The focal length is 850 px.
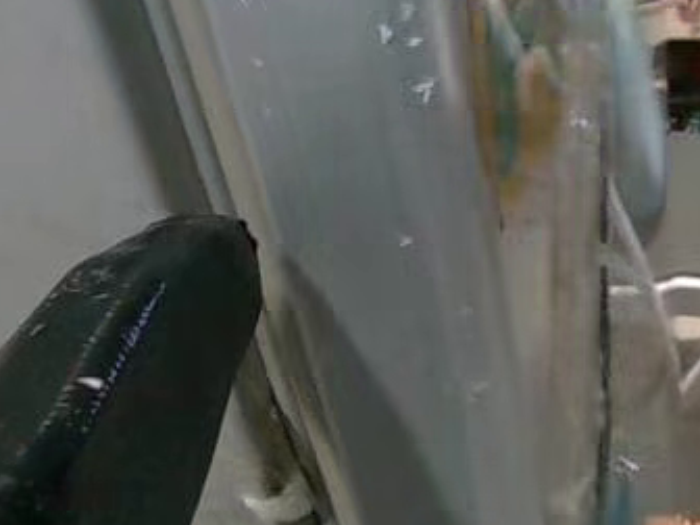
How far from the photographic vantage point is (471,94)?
0.314 feet

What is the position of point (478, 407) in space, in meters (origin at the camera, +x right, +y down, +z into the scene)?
(0.017, 0.019, 0.110)

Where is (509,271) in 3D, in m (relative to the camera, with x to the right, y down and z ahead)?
(0.020, 0.001, 0.107)

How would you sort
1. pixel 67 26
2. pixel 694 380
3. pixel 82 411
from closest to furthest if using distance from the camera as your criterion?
pixel 82 411, pixel 67 26, pixel 694 380

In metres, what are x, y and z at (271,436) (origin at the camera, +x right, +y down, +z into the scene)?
(-0.011, 0.025, 0.126)

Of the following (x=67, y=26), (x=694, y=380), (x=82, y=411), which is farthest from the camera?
(x=694, y=380)

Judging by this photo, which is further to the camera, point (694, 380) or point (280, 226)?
point (694, 380)

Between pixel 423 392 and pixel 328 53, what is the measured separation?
4.5cm

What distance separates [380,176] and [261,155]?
1.4 centimetres

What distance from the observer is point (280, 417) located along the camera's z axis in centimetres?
12.5

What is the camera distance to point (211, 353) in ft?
0.296

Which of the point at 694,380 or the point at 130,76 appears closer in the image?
the point at 130,76

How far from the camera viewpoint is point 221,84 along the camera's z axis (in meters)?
0.097

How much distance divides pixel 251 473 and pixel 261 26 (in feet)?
0.223

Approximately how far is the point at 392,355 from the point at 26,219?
49 millimetres

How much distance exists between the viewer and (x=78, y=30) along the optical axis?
0.325 feet

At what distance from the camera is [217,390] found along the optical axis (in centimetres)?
9.3

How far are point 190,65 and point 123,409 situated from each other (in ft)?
0.141

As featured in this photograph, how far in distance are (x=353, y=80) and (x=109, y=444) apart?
0.045 metres

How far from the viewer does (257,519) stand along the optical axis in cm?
13.5

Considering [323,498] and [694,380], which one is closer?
[323,498]

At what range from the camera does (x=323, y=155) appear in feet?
0.321

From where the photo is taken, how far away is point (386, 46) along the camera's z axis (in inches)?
3.56
